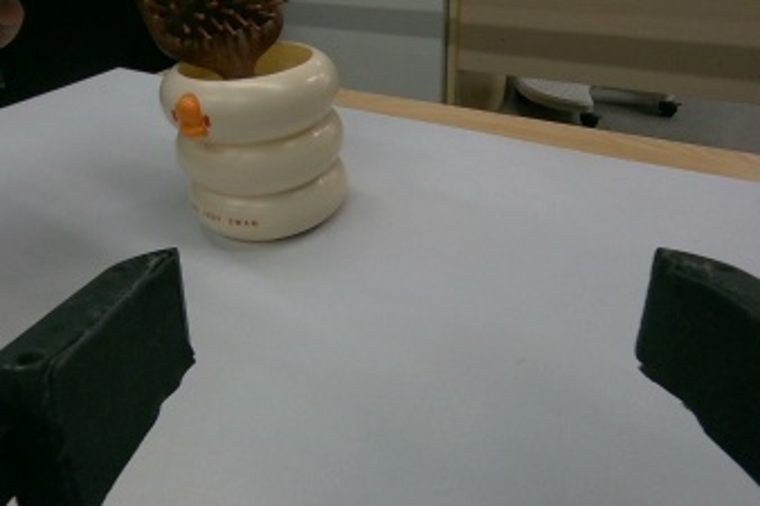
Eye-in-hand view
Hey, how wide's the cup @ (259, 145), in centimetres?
9.3 centimetres
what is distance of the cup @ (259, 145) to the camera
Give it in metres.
0.265 metres
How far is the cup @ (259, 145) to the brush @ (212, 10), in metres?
0.082 metres
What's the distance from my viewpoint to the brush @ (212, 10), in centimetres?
27.1 centimetres
